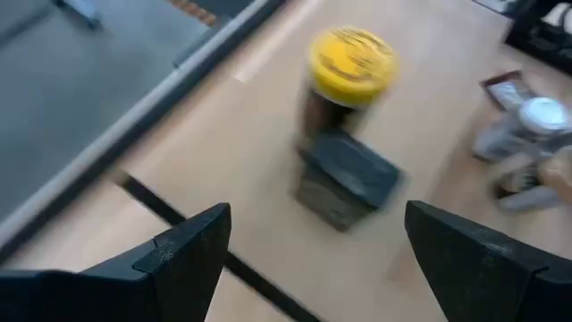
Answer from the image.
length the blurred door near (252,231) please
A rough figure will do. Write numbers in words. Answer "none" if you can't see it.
none
Does the jar near (351,66) measure less than 3 inches from side to side? Answer "none" if you can't see it.
Yes
